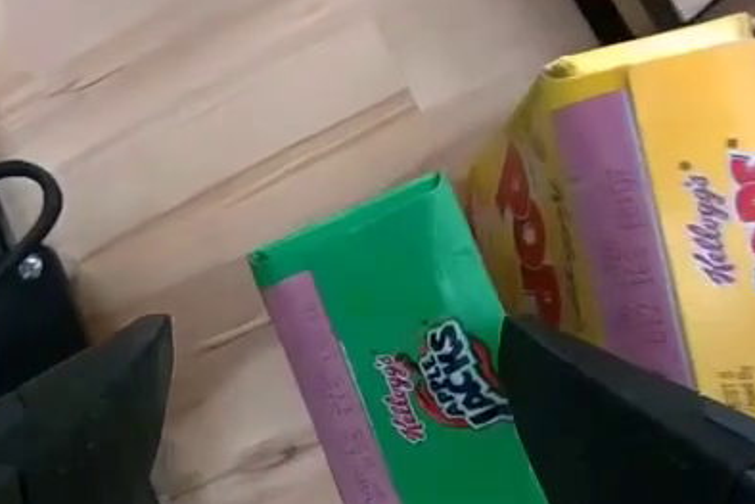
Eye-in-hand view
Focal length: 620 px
Fingertips to the yellow box near column 642, row 211: how far?
A. 5.8 centimeters
B. 3.1 centimeters
Answer: A
Is the green box near column 384, row 307 positioned less than 3.2 centimeters from the arm's fingertips?
A. Yes
B. No
Answer: A
